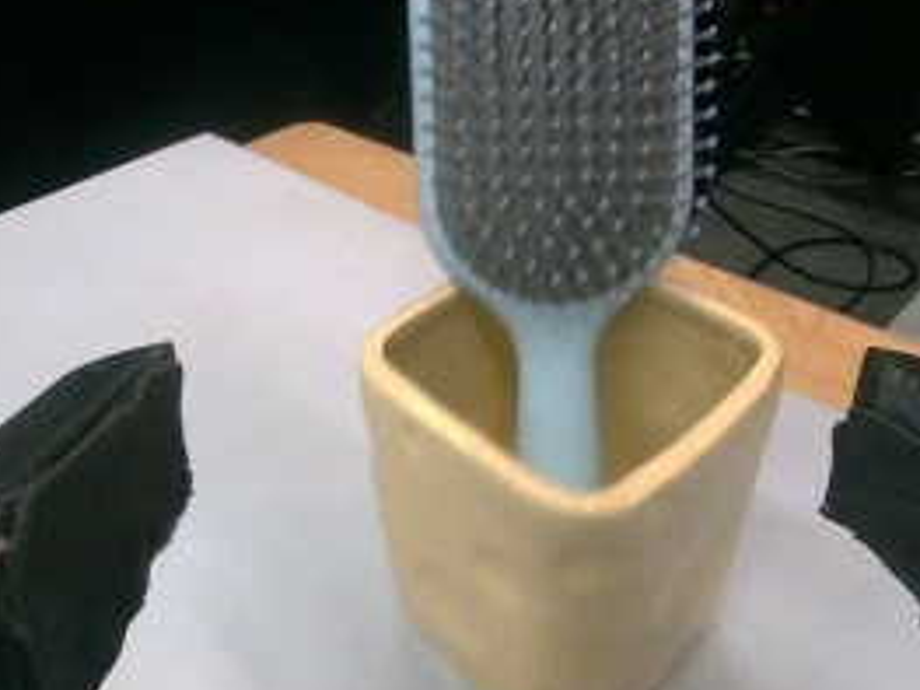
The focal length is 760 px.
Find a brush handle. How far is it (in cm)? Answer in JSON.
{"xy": [554, 334], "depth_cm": 19.7}
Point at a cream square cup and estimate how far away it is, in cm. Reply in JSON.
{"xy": [561, 583], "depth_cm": 15.9}
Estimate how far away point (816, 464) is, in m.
0.292
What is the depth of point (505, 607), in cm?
17.6
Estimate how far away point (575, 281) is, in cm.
19.1
